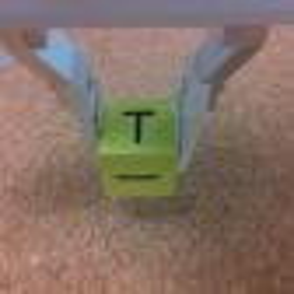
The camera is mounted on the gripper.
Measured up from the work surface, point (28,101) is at 0.000 m.
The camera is 0.189 m above the work surface.
